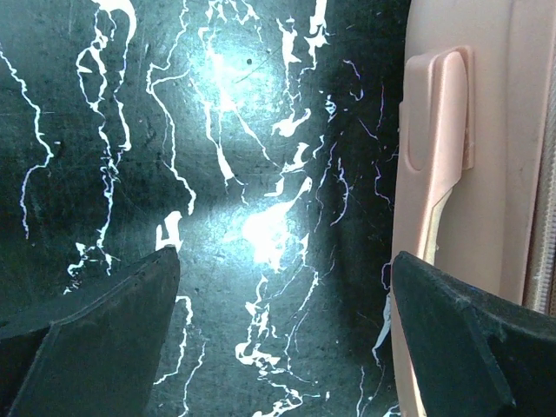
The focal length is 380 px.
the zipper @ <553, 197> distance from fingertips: 9.2 cm
